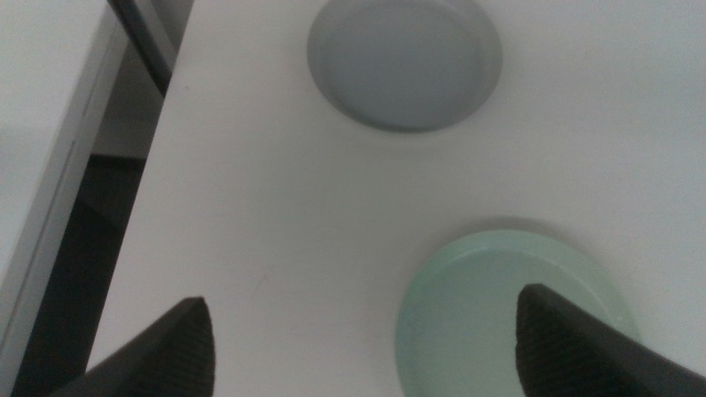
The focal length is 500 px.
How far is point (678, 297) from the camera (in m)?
0.405
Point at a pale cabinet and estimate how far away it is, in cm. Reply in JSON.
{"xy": [44, 122], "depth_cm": 46.1}
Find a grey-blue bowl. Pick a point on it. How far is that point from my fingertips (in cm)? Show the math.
Where the fingertips would meet: pixel (369, 328), depth: about 11.9 cm
Grey-blue bowl: pixel (405, 57), depth: about 50.5 cm
Ahead = object depth - fingertip depth = 50.5 - 11.9 = 38.6 cm
Right of the fingertips: about 4.9 cm
Down from the fingertips: about -17.3 cm
Total distance = sqrt(ahead^2 + right^2 + down^2) = sqrt(38.6^2 + 4.9^2 + (-17.3)^2) = 42.6 cm
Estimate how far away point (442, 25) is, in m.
0.524
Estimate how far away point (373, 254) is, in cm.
42.0
